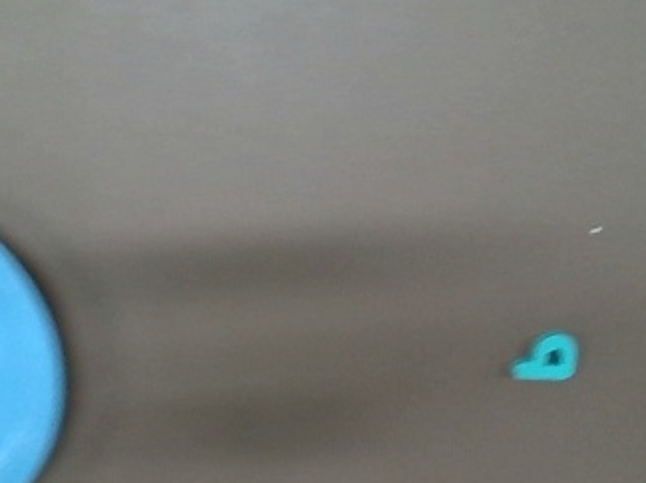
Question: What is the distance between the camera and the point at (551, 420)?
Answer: 439 millimeters

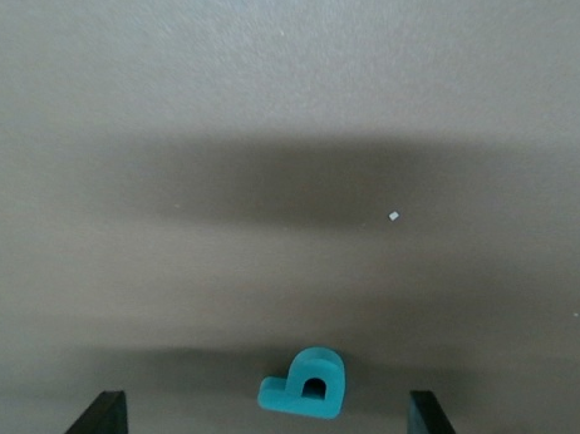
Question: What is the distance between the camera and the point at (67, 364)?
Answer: 192 millimeters

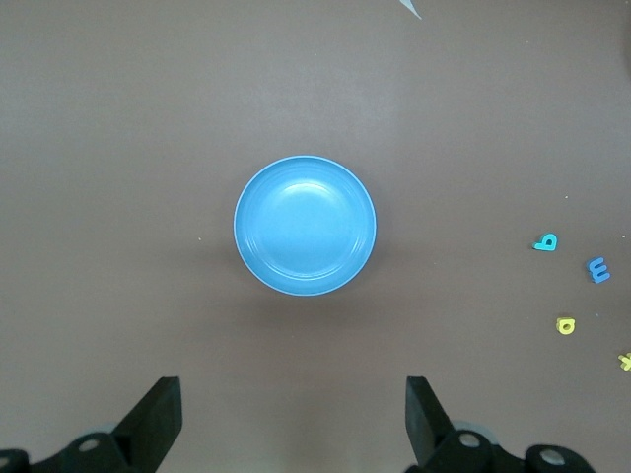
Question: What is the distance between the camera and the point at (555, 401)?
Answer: 617 millimeters

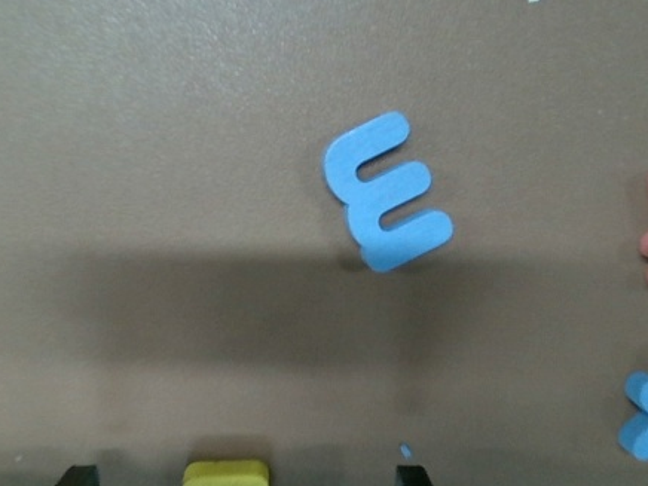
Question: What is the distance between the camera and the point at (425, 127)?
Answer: 154 millimeters

